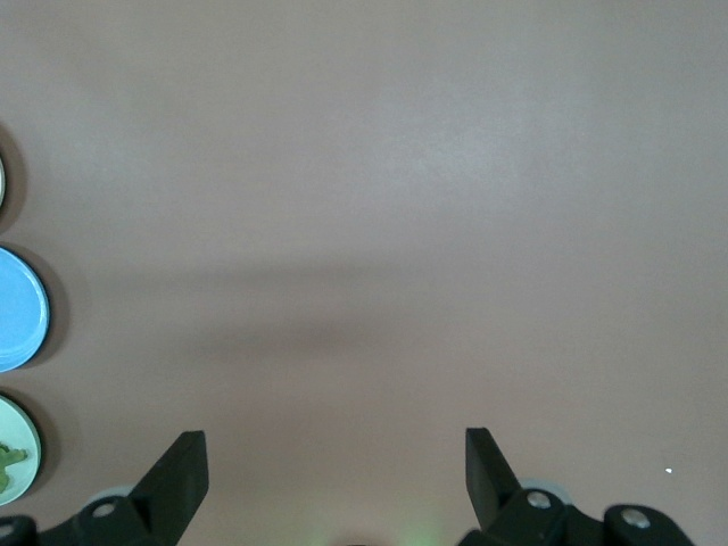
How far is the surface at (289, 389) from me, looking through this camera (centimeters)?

66.1 cm.

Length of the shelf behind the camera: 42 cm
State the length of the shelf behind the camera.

42 cm

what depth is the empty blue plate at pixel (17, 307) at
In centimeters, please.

65.0 cm.

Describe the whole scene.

A mostly bare, greyish-brown surface fills the view, with soft shadows and reflections on it. A few round items are partly visible along the left edge, and two black gripper fingers reach in from the bottom.

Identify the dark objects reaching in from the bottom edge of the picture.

They are the black fingers of a gripper.

